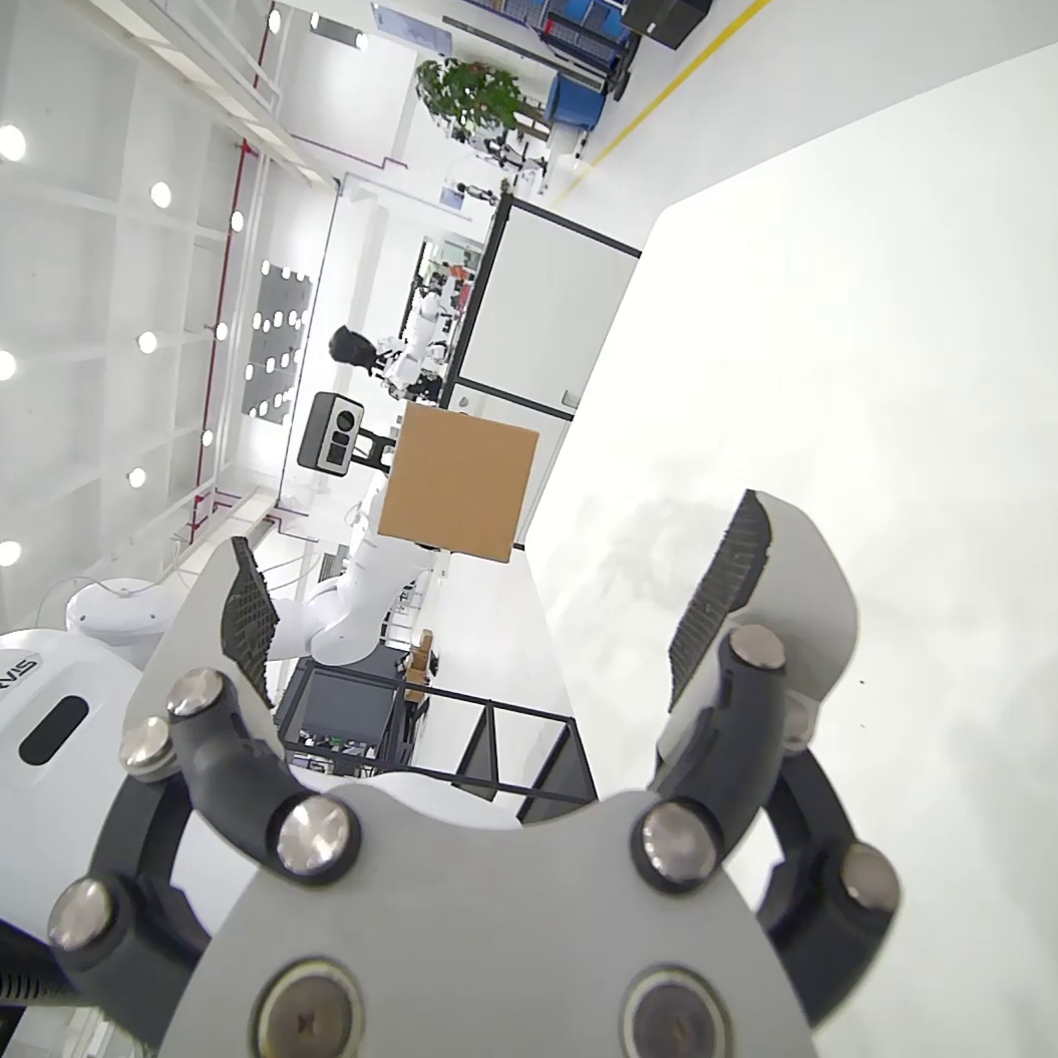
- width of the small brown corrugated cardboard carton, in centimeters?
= 7.8
